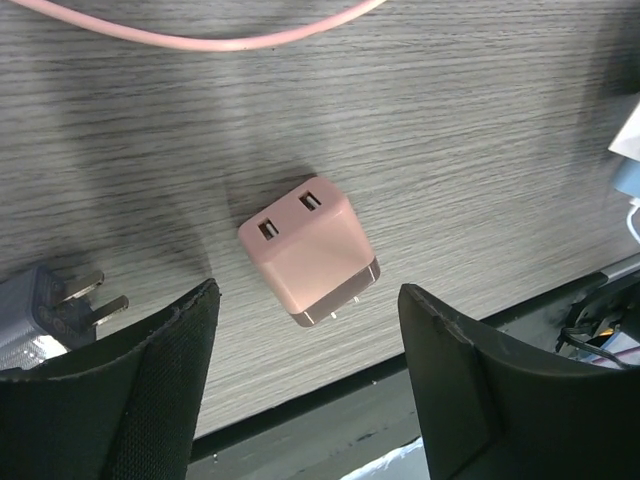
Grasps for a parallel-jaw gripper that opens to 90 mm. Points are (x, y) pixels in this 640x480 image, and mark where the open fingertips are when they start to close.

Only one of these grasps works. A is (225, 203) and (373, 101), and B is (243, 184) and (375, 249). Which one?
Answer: B

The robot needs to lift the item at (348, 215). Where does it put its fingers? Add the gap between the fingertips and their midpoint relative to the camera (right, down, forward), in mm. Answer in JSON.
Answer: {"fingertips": [[234, 286], [366, 199]], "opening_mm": 63, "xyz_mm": [-8, 0, 156]}

